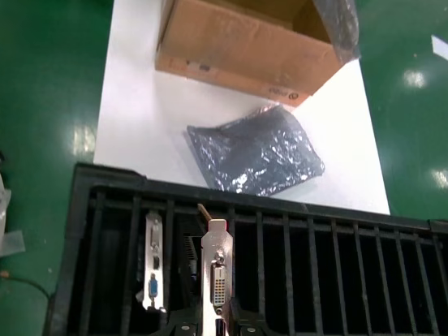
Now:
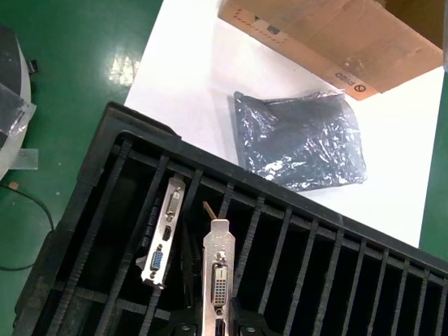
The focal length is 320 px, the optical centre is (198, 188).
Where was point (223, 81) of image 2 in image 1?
[175, 120]
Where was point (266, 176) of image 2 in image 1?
[236, 191]
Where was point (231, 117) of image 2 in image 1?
[190, 148]
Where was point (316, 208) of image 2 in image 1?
[281, 204]
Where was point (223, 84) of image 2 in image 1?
[176, 123]
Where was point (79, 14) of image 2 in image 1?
[32, 99]
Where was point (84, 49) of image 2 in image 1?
[44, 128]
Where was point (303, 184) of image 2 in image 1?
[271, 189]
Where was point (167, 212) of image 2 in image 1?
[151, 244]
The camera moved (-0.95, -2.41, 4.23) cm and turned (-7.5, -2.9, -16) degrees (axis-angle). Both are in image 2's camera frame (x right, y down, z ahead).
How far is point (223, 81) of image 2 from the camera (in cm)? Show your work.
Match in image 1: (175, 120)
Lens distortion: small
With the camera's turn undone = (175, 120) rotated by (7.5, 2.9, 16) degrees = (217, 74)
Shift in y = 74 - 81 = -7 px, too small to triangulate
Estimated depth ≈ 51.6 cm
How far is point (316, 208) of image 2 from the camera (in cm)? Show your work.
Match in image 1: (281, 204)
Lens distortion: small
With the camera's turn undone = (281, 204) rotated by (7.5, 2.9, 16) degrees = (296, 187)
Shift in y = 187 - 208 = -21 px
Pixels from centre = 187 - 188 = -1 px
Depth = (focal length × move down - pixels from centre × move ahead) / shift = (320 × (-2.41) - (-1) × 4.23) / (-21) = (-771.2 - (-4.23)) / (-21) = -766.97 / (-21) = 36.5 cm
